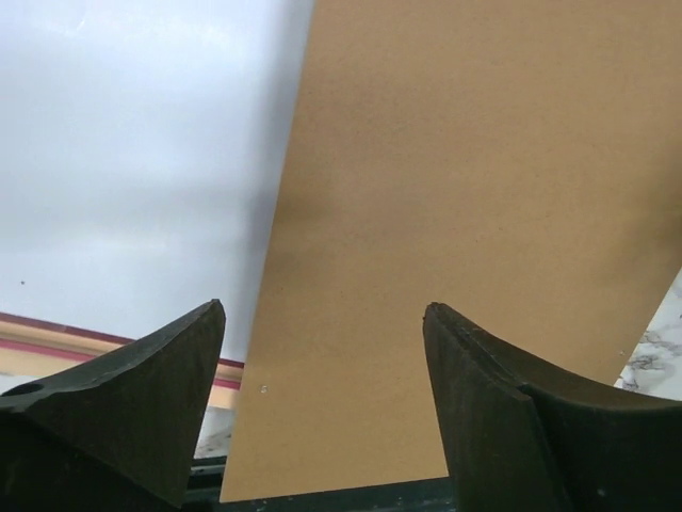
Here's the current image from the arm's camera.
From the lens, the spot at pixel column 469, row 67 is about 22 centimeters away.
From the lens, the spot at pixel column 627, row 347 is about 33 centimeters away.
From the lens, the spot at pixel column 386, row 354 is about 27 centimeters away.
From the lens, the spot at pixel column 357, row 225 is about 23 centimeters away.
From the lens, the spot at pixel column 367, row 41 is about 20 centimeters away.
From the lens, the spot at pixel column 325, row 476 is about 29 centimeters away.
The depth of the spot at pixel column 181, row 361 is 11 centimeters.
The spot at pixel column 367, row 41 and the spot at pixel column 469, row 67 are 6 centimeters apart.
